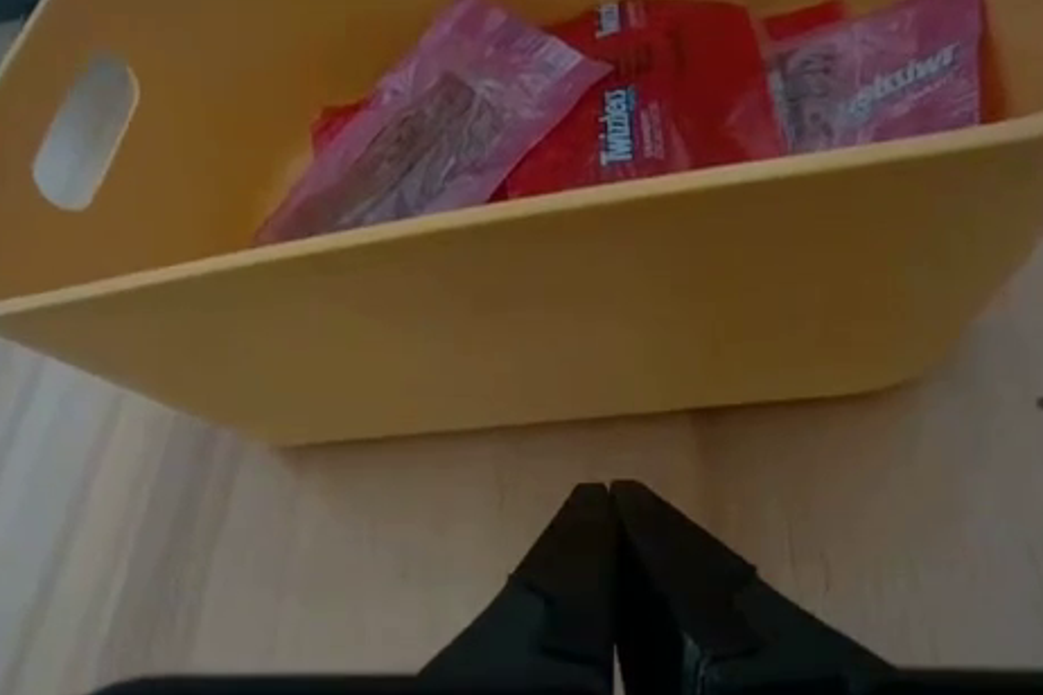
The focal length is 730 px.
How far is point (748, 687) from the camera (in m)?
0.05
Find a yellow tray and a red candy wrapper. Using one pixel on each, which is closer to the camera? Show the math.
Yellow tray: at (768, 280), depth ≈ 10.1 cm
Red candy wrapper: at (874, 77), depth ≈ 15.0 cm
Comparison: 10.1 < 15.0
Closer to the camera: yellow tray
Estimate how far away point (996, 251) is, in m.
0.10
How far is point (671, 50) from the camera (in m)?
0.18
